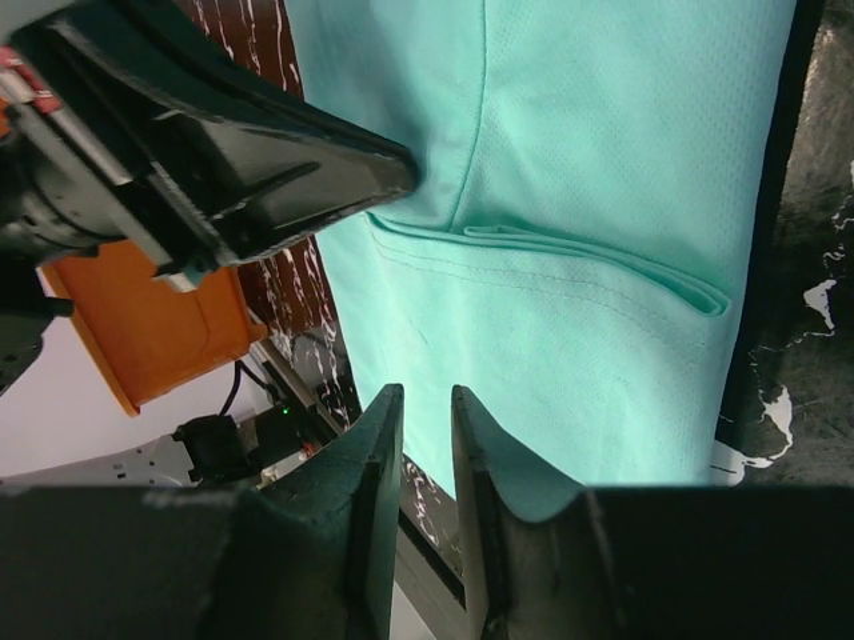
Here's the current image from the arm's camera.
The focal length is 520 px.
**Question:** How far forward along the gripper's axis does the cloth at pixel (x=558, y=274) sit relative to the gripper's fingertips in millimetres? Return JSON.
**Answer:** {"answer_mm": 41}

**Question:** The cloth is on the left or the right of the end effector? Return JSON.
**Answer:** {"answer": "right"}

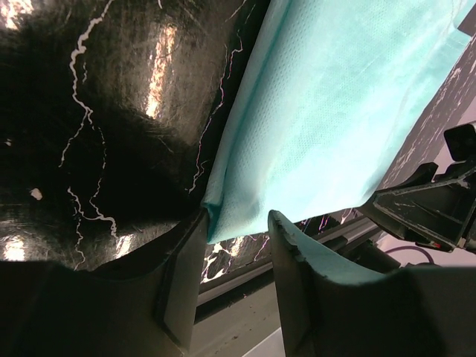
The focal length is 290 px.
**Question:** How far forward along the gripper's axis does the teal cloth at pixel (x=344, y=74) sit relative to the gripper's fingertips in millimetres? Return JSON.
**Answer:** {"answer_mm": 64}

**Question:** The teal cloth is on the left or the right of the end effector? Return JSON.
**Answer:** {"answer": "right"}

